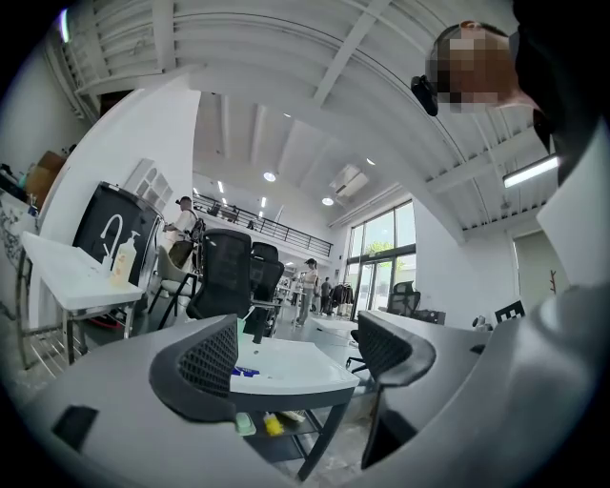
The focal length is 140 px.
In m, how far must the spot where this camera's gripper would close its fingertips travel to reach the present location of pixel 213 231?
0.875

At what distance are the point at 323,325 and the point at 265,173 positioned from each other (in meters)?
5.820

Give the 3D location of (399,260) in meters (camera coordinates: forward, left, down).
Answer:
(3.963, -3.078, 0.501)

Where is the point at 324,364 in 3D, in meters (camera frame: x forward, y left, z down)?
(0.519, -0.103, 0.526)

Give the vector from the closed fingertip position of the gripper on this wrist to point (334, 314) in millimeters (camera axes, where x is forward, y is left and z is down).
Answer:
(5262, -1316, 2738)

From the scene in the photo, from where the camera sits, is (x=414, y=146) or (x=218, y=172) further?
(x=218, y=172)

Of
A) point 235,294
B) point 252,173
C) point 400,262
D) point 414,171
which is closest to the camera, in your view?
point 235,294

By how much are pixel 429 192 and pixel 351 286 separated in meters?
4.681

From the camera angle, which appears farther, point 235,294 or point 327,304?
point 327,304

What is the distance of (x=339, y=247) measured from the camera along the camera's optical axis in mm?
6718

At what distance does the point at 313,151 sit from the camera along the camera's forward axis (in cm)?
478.5

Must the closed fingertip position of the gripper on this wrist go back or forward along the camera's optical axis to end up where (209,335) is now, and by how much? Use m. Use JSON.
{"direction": "back", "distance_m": 0.056}

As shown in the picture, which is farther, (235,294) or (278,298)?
(278,298)

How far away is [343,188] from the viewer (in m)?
4.993

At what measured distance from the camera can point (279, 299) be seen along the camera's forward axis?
1606mm

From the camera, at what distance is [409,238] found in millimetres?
3807

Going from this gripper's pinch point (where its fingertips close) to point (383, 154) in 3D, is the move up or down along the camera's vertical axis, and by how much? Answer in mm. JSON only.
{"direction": "up", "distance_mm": 1083}

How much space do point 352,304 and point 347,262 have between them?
185.4 cm

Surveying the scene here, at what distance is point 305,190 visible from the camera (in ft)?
21.262

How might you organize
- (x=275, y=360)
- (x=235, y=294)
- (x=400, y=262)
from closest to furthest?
(x=275, y=360) → (x=235, y=294) → (x=400, y=262)

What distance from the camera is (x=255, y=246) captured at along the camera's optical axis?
141.0 cm

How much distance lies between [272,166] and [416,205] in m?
5.931

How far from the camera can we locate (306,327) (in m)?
2.921

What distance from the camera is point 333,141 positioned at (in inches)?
160.47

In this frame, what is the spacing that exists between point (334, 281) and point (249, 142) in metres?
7.000

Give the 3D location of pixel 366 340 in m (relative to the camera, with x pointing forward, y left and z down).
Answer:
(0.074, -0.040, 0.059)

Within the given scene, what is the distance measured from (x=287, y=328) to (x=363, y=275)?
385.4 cm
